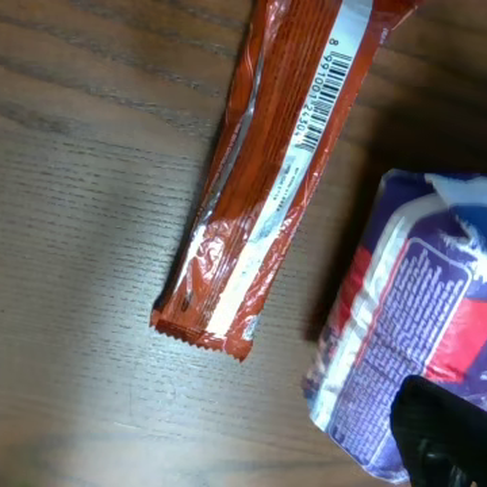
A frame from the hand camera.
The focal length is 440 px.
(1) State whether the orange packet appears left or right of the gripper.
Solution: right
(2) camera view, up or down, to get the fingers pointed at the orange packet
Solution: up
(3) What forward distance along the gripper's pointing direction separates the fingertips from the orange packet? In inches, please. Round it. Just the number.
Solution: 3
